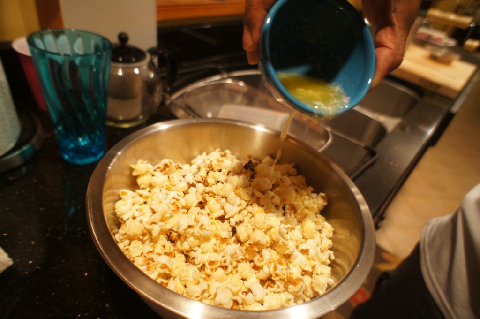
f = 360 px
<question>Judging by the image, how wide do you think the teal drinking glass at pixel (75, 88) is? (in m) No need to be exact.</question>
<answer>0.08</answer>
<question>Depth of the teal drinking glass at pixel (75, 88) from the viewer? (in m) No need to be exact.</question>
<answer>0.42</answer>
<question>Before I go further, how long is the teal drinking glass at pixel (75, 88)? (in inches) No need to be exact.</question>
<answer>6</answer>
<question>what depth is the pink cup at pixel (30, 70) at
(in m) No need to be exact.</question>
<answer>0.48</answer>
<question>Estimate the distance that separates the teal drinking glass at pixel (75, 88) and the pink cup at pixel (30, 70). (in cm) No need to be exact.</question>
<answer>11</answer>
